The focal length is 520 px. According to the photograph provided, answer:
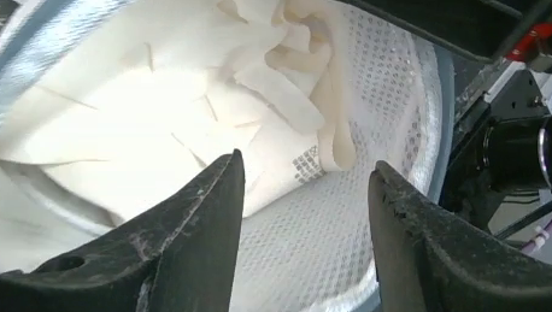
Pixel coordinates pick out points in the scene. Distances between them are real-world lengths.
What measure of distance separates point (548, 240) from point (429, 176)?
372 mm

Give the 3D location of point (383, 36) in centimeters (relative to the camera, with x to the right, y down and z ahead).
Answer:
(4.2, -4.6, 19.7)

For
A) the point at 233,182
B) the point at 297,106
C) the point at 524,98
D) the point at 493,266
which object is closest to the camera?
the point at 493,266

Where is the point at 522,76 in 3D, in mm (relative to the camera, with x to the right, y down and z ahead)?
(239, -77, 483)

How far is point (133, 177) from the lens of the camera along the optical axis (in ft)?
0.732

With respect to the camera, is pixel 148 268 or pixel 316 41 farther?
pixel 316 41

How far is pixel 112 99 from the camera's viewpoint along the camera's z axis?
207mm

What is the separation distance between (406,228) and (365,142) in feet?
0.447

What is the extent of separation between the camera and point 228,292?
13.8cm

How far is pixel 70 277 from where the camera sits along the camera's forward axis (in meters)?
0.073

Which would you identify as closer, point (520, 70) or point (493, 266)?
point (493, 266)

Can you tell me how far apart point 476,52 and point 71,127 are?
151 mm

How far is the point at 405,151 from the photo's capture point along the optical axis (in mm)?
211

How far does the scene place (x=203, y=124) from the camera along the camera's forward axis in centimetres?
22.1

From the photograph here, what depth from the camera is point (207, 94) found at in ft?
0.709

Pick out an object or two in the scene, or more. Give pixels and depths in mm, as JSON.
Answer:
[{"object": "bra", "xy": [207, 84], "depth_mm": 214}]

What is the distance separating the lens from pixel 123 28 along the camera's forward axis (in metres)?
0.191

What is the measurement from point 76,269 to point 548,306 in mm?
62
